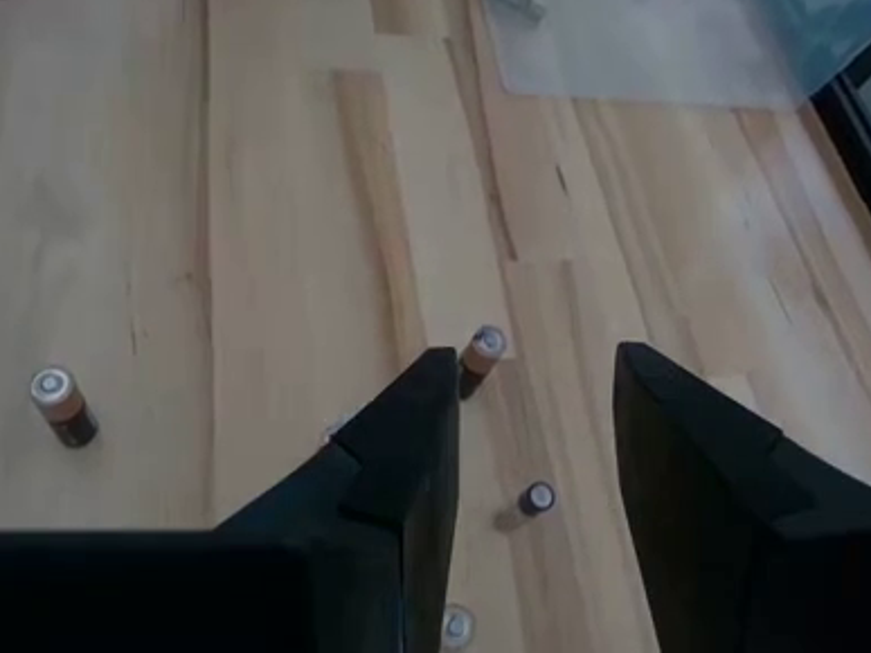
Report fingertip-to-copper-topped battery located at (482, 352) range.
17.5 centimeters, roughly.
Determine the lateral and vertical displacement of the end effector required to align it with the copper-and-black battery located at (57, 397) in the tool frame.
The offset is 13.8 centimeters left and 7.1 centimeters down.
What is the projected distance from the fingertips to the copper-and-black battery located at (57, 397) along the approach direction?
10.8 centimeters along the approach axis.
